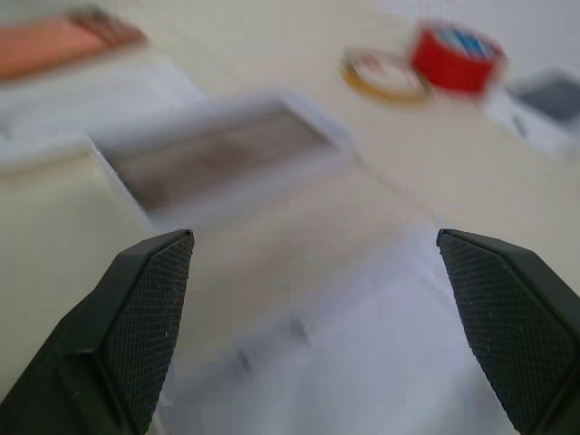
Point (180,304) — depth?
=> 90 mm, roughly.
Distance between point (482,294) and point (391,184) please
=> About 230 mm, straight-line.
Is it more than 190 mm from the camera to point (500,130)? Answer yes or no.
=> yes
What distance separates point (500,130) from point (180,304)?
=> Roughly 435 mm in a straight line.
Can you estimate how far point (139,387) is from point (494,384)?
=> It's about 73 mm.
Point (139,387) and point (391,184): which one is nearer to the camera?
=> Pretty sure it's point (139,387).
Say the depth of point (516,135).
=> Depth: 404 mm.
